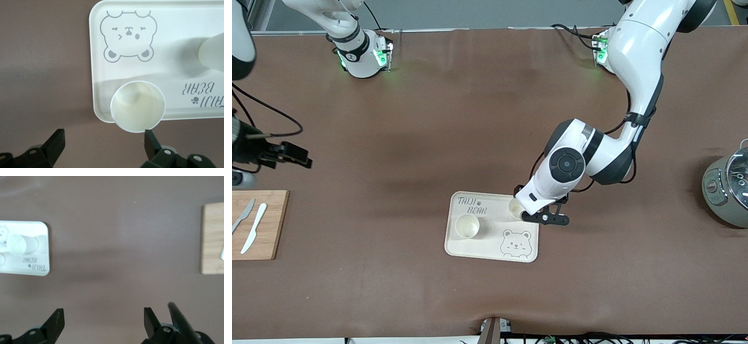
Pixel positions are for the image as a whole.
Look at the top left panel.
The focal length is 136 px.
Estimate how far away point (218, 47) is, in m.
0.21
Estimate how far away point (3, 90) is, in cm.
25.8
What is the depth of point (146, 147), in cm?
13.8
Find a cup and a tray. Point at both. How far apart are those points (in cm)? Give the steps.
Cup: pixel (138, 106), depth ~ 26.2 cm
Tray: pixel (175, 42), depth ~ 25.3 cm
Difference in the image plane ~ 14.0 cm
Depth difference = 26.2 - 25.3 = 0.9 cm
Distance = sqrt(difference in the image plane**2 + depth difference**2) = sqrt(14.0**2 + 0.9**2) = 14.0 cm
